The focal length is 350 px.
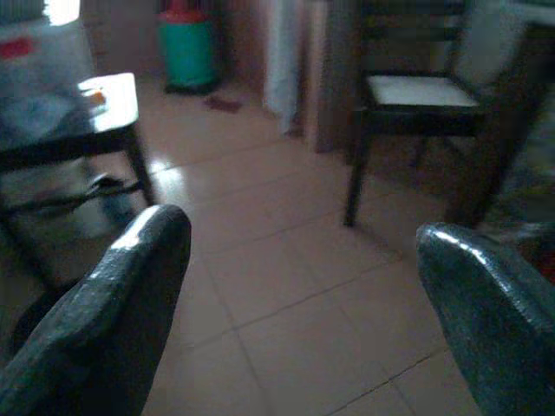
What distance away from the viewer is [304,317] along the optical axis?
92.3cm

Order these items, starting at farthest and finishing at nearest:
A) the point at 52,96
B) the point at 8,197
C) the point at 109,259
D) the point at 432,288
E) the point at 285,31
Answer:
the point at 285,31, the point at 8,197, the point at 52,96, the point at 432,288, the point at 109,259

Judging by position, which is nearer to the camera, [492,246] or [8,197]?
[492,246]

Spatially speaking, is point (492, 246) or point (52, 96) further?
point (52, 96)

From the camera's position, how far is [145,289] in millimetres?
70

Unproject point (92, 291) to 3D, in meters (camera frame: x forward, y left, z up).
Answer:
(0.062, 0.033, -0.015)

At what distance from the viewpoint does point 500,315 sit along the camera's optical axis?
67 millimetres

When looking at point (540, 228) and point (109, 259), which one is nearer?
point (109, 259)

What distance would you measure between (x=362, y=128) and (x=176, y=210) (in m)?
0.918

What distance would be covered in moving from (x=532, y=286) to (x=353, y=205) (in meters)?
1.077

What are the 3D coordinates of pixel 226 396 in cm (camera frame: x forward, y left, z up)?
(78.8, 12.3, -42.5)

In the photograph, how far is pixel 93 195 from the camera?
0.951 m

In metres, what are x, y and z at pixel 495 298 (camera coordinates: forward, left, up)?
(0.069, -0.042, -0.018)

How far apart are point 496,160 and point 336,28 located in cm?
72.5

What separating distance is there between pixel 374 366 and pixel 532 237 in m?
0.576

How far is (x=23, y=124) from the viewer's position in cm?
78.0

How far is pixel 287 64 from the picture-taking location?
144.0 cm

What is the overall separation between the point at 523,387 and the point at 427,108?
968mm

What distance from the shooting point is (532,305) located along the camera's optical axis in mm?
62

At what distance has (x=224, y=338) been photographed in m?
0.881

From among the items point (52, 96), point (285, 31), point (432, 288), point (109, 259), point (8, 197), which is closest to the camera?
point (109, 259)

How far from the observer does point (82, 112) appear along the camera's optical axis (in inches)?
32.18
